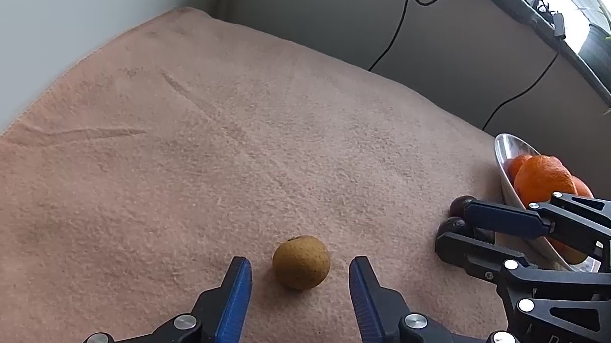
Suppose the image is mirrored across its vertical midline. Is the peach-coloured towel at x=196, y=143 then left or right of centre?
Right

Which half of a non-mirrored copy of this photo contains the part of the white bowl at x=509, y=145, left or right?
Right

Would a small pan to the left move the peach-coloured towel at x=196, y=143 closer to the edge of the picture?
No

